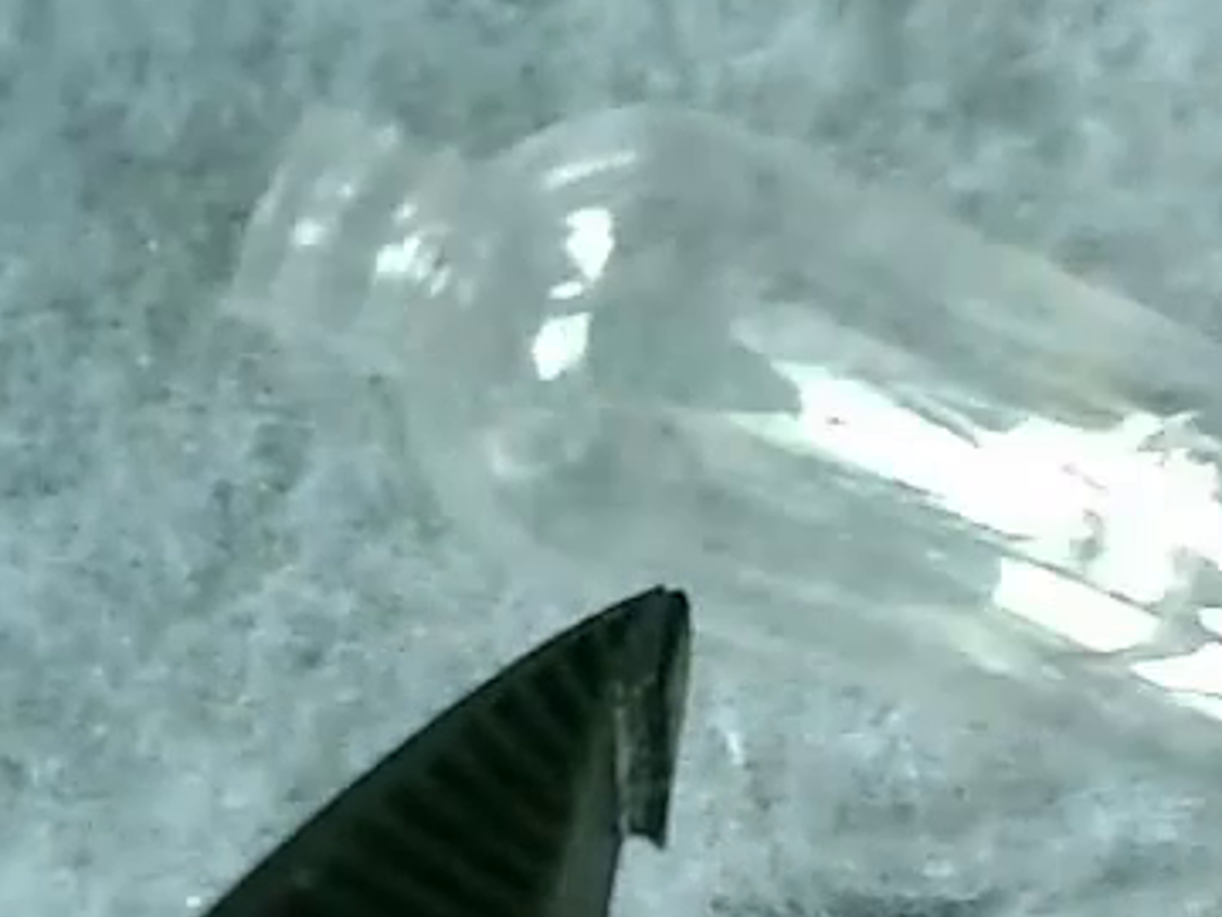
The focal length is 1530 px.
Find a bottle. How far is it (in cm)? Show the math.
Position in the image: (924, 463)
Endpoints: (764, 647), (951, 217)
Size in pixels = √((951 - 764)² + (647 - 217)²) = 469 px
Real size ≈ 5.2 cm
Distance from the camera = focal length · real size / size in pixels = 1530 · 5.2 / 469 = 17.0 cm
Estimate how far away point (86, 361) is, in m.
0.14
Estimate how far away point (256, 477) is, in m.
0.15
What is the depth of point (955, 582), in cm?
17.1
